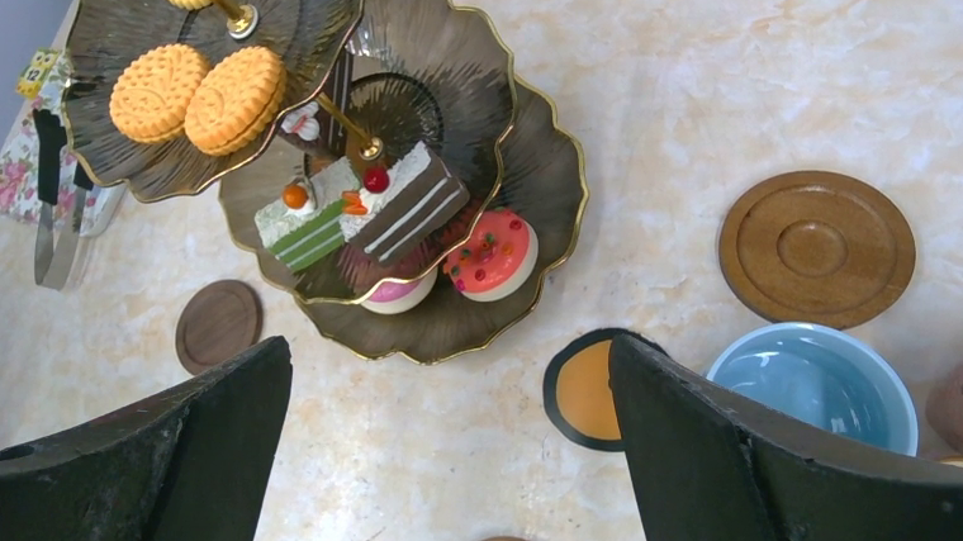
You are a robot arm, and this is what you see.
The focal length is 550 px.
- Would a gripper entering from the right border of the photo reach the brown coaster located at [816, 247] sooner than one entering from the left border?
- Yes
- Suppose the arm on whichever side of the frame is closer handles the brown coaster located at [816, 247]. Is that the left-side arm?
- No
